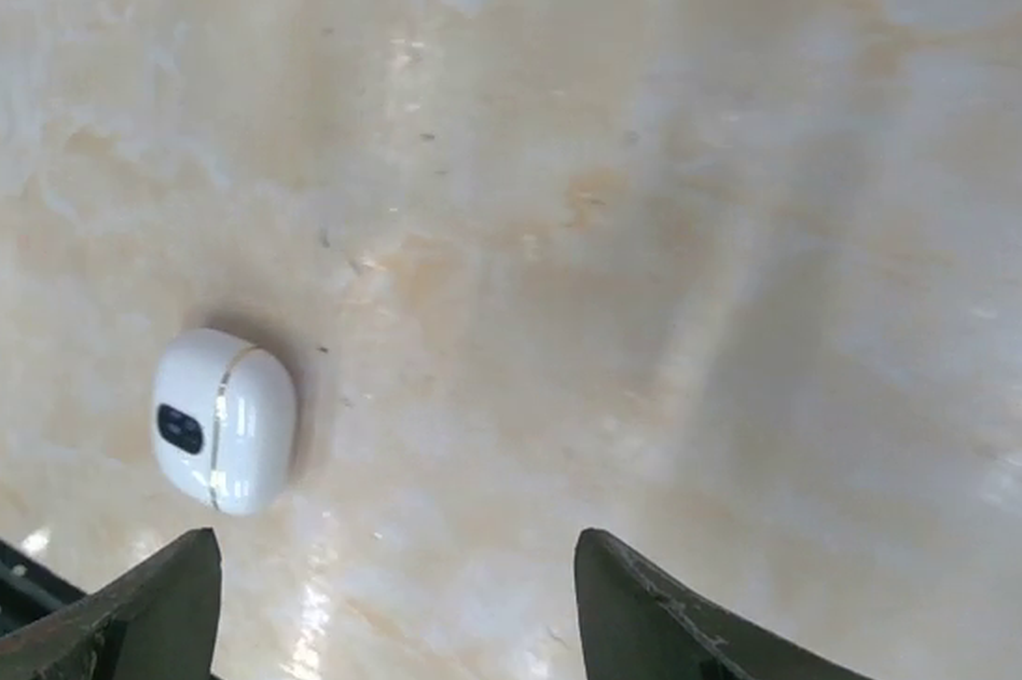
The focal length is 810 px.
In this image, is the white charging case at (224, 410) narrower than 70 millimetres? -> yes
